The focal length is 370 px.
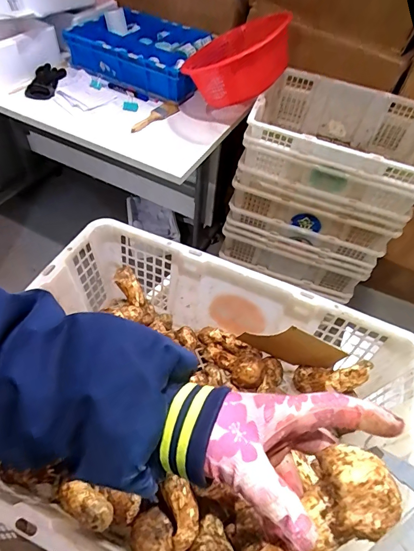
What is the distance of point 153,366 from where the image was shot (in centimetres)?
23.8

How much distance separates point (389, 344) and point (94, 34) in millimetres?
1490

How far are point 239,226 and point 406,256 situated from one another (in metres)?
0.757

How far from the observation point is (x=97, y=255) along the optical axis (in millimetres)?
560

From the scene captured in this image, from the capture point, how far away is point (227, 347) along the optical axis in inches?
22.74

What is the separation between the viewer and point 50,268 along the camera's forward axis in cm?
47.9

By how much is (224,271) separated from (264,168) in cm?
59.5

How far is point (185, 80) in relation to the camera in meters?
1.109

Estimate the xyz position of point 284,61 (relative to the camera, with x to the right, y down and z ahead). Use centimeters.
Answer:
(21.6, -59.5, 102.3)

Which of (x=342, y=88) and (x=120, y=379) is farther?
(x=342, y=88)

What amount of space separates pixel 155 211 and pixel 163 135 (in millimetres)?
723

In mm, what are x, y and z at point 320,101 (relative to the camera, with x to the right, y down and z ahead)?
(349, -536, 1130)

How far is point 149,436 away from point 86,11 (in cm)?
159.0

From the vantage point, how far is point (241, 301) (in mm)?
542

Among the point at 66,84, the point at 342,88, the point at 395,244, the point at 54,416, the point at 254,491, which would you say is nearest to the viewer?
the point at 254,491

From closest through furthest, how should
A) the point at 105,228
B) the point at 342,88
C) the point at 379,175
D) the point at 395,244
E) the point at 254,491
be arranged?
the point at 254,491 → the point at 105,228 → the point at 379,175 → the point at 342,88 → the point at 395,244

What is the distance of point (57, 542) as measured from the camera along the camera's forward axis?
0.305m

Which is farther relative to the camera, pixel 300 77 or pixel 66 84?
pixel 66 84

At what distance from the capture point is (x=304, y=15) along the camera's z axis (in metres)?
1.123

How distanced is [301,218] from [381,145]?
1.176 feet

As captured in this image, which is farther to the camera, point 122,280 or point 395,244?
point 395,244

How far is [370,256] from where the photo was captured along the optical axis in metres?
1.082

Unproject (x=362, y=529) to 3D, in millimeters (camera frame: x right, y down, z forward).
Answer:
(86, 141, 205)
